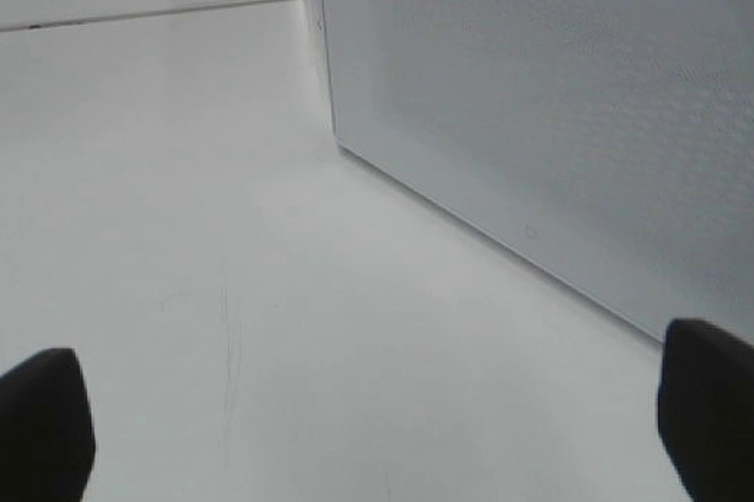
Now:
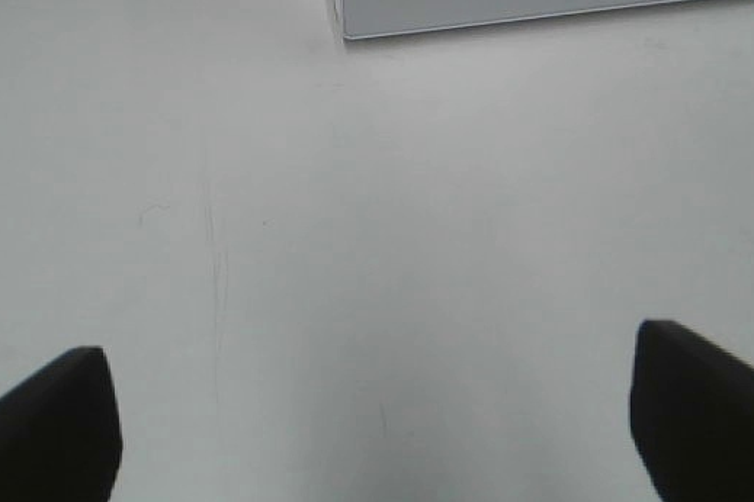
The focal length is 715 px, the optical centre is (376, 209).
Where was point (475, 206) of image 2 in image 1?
[471, 285]
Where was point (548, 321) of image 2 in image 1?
[545, 384]
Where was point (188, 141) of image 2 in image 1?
[209, 239]
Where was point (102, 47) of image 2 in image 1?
[138, 167]
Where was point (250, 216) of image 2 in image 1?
[263, 300]
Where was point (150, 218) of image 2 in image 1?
[171, 303]
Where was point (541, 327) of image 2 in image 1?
[538, 389]
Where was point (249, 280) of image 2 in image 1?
[260, 355]
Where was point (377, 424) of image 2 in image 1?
[381, 483]
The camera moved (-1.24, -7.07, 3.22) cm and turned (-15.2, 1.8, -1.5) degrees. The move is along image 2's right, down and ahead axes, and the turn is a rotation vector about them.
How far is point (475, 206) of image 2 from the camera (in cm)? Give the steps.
Match in image 1: (471, 285)
Lens distortion: small
Without the rotation = (471, 285) rotated by (15.2, -1.8, 1.5) degrees = (449, 96)
Disparity in y = 96 - 206 = -110 px
Pixels from centre = 96 - 209 = -113 px
Depth = (focal length * move down - pixels from centre * move ahead) / disparity = (715 * (-7.07) - (-113) * 3.22) / (-110) = (-5055.05 - (-363.86)) / (-110) = -4691.19 / (-110) = 42.6 cm
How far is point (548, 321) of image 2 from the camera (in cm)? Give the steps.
Match in image 1: (545, 384)
Lens distortion: small
Without the rotation = (545, 384) rotated by (15.2, -1.8, 1.5) degrees = (515, 194)
Disparity in y = 194 - 321 = -127 px
Pixels from centre = 194 - 209 = -15 px
Depth = (focal length * move down - pixels from centre * move ahead) / disparity = (715 * (-7.07) - (-15) * 3.22) / (-127) = (-5055.05 - (-48.3)) / (-127) = -5006.75 / (-127) = 39.4 cm
